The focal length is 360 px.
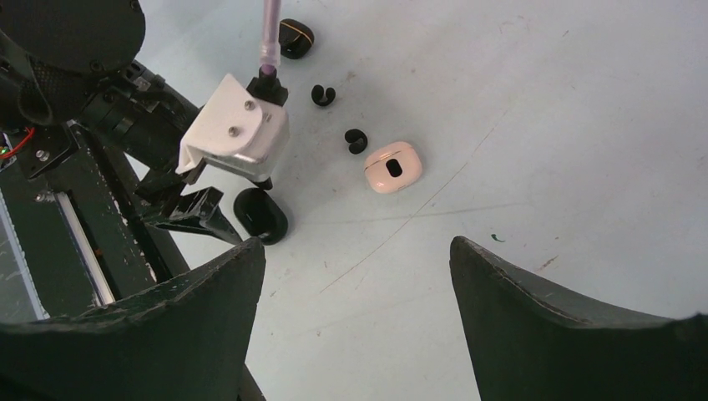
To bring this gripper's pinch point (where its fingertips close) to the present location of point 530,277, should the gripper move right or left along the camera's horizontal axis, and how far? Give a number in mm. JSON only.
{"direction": "right", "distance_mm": 48}

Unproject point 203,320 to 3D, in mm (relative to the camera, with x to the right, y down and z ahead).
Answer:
(-39, 31, 91)

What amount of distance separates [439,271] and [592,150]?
0.609 ft

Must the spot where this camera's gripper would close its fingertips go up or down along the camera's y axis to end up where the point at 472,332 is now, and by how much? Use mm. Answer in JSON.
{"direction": "down", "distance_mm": 26}

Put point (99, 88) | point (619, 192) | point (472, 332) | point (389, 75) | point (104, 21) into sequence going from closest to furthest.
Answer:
point (472, 332)
point (104, 21)
point (99, 88)
point (619, 192)
point (389, 75)

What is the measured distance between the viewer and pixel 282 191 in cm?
38.1

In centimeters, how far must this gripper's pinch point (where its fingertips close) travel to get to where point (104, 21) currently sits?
16.0

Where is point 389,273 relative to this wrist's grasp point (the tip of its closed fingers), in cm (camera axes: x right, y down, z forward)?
(3.1, 4.9, 18.4)

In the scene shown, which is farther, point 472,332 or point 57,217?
point 57,217

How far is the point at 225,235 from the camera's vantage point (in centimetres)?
30.6

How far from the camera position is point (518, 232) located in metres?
0.325

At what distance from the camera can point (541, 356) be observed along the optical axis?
0.244 ft

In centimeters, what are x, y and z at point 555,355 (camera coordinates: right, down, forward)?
(3.8, 3.0, 6.9)

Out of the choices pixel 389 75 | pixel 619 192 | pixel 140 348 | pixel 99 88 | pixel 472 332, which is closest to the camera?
pixel 140 348

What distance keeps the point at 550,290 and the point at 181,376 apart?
0.090 m

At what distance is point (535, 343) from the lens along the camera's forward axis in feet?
0.252

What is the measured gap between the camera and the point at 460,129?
0.368 meters

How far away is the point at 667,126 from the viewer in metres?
0.332

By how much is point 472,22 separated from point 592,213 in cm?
24.5

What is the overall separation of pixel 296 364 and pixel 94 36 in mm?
281

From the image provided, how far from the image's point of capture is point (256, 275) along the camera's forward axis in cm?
13.8

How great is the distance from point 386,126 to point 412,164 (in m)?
0.066

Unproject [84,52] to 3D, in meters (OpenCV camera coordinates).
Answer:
(-0.129, -0.071, 0.169)

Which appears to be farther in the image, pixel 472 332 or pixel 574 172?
pixel 574 172

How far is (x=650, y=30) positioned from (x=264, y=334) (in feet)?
1.616

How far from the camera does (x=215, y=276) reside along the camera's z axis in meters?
0.101

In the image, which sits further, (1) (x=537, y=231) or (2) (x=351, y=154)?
(2) (x=351, y=154)
